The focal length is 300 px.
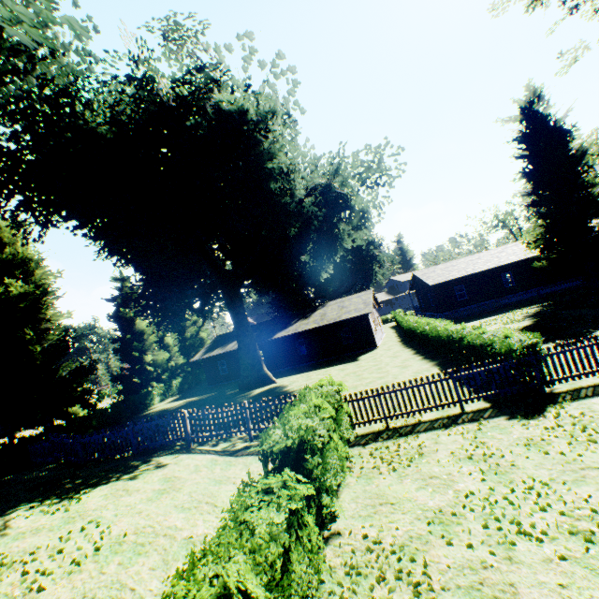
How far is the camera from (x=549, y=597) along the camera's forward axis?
385cm

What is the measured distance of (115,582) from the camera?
4.95 m

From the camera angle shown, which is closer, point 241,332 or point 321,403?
point 321,403

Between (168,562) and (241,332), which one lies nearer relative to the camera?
(168,562)

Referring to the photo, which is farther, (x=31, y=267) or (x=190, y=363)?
(x=190, y=363)

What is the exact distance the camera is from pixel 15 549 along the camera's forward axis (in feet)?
19.8

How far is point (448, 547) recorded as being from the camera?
197 inches

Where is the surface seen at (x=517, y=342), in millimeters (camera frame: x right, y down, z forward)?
(7419, 1452, 10211)

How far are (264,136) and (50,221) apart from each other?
11.7 m

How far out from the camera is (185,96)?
18406 mm

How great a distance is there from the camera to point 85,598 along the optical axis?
4680 millimetres

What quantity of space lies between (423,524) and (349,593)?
1.90m

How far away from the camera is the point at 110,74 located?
1856 cm

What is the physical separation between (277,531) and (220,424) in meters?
8.14

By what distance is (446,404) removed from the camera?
33.1 ft

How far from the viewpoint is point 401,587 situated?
14.9 feet

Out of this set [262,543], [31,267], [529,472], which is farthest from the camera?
[31,267]

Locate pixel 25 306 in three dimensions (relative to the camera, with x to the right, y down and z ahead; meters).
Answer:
(-25.85, 0.66, 28.28)

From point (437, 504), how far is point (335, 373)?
16240 mm

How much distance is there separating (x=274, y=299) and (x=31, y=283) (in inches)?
1308

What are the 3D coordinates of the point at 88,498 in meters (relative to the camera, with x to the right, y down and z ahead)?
(-5.65, 5.32, 8.02)

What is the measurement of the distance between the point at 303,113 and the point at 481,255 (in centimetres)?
2750

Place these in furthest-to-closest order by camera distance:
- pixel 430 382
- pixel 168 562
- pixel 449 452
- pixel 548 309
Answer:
pixel 548 309 → pixel 430 382 → pixel 449 452 → pixel 168 562
